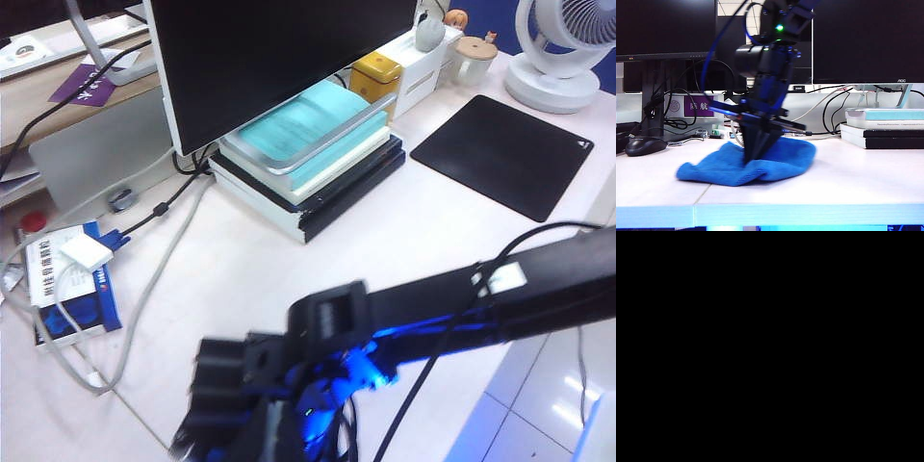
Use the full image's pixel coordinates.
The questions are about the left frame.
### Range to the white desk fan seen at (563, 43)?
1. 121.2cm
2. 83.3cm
2.

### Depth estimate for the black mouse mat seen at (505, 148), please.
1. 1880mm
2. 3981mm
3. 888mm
3.

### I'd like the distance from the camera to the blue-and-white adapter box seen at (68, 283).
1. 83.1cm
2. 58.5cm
2.

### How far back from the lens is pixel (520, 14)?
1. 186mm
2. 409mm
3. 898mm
3.

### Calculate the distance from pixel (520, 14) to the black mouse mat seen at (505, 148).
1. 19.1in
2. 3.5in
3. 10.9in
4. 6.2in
3.

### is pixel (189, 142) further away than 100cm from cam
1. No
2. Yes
1.

